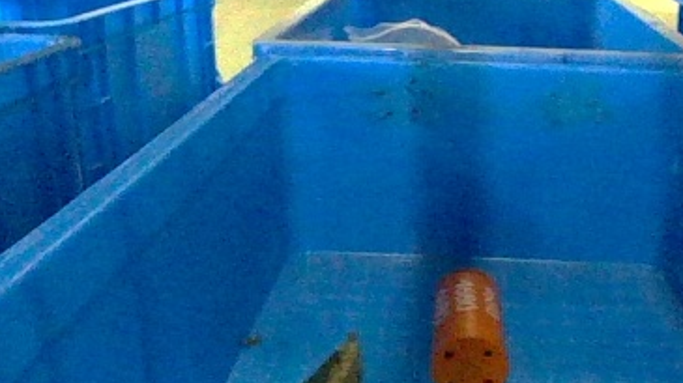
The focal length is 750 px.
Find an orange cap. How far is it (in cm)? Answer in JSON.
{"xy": [468, 335], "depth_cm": 41.8}
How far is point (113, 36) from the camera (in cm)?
70.4
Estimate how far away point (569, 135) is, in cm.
55.4
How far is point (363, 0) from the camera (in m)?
0.972
